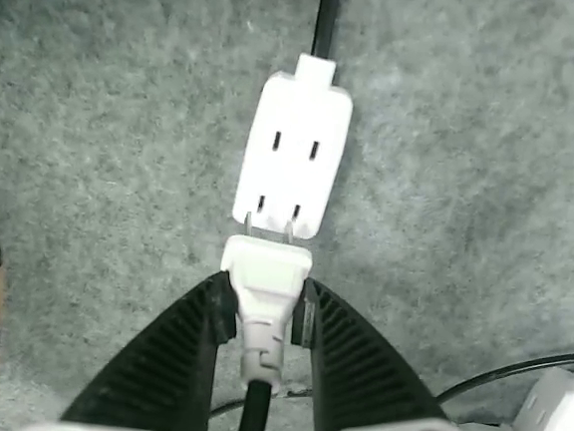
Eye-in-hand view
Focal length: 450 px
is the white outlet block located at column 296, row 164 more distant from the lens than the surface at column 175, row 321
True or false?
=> true
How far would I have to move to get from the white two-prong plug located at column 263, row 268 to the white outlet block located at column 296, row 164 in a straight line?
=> 34mm
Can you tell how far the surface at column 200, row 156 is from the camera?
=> 171mm
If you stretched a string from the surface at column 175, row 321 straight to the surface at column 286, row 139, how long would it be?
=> 64mm
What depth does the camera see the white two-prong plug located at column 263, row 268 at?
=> 128mm
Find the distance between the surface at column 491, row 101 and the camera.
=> 147mm
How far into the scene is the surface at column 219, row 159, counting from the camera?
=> 170mm
